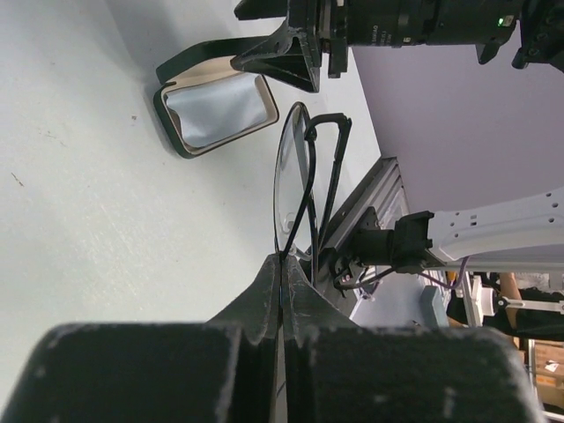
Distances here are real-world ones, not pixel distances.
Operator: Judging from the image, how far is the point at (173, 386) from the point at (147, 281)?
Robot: roughly 29 centimetres
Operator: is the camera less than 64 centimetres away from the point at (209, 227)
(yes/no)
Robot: yes
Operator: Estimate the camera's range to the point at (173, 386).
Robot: 3 centimetres or so.
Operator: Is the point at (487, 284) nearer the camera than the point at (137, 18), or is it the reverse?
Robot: The point at (137, 18) is the nearer one.
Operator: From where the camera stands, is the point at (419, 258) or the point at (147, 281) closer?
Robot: The point at (147, 281) is closest.
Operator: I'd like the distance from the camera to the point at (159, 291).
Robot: The point at (159, 291) sits about 30 centimetres away.
